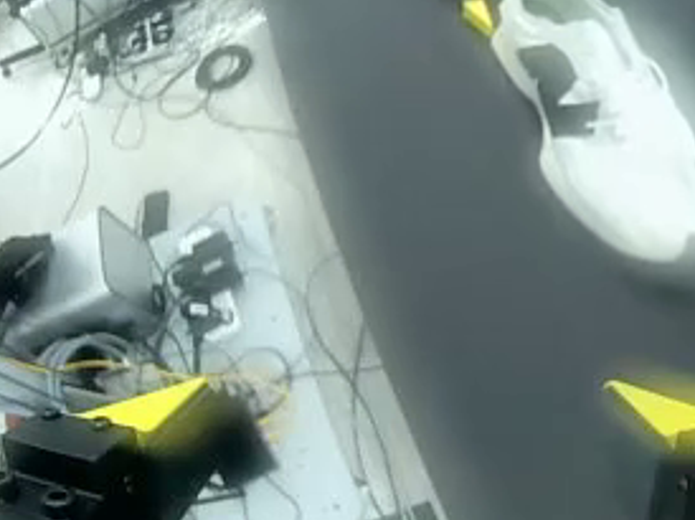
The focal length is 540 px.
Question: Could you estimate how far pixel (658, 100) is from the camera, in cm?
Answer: Around 31.8 cm.

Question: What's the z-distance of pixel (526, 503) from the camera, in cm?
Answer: 33.0 cm or so.

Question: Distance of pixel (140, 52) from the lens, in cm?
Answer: It's about 178.1 cm away.

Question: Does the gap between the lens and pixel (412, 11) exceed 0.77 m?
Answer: no

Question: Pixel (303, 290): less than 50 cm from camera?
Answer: no

